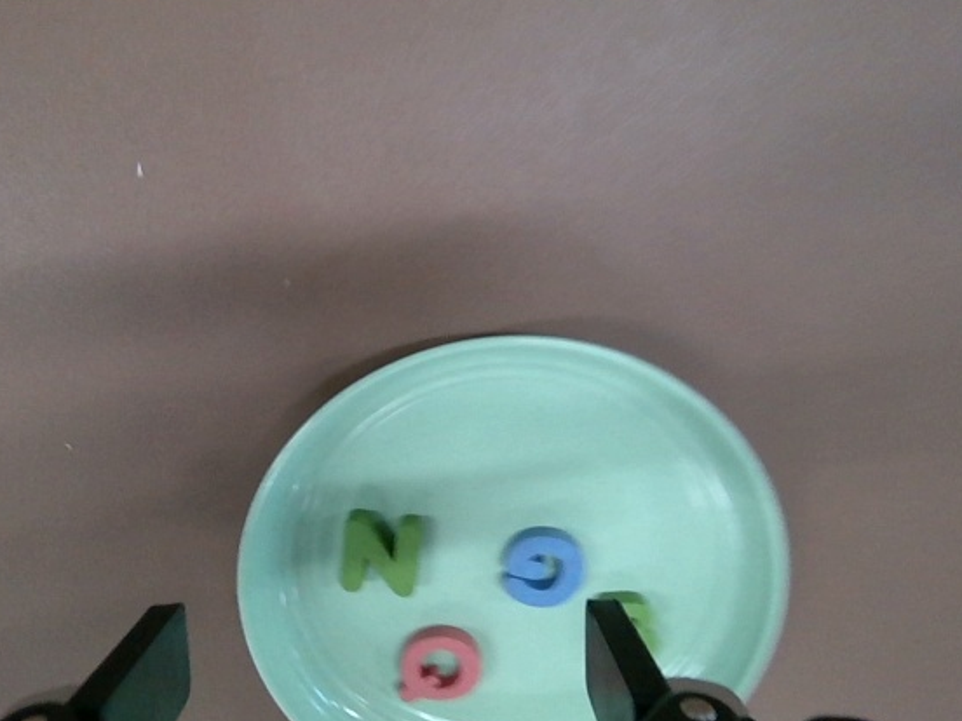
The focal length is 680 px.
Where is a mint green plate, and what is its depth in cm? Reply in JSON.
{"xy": [673, 432], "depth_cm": 24.3}
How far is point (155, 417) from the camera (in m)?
0.26
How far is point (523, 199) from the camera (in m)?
0.23
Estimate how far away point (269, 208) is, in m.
0.24
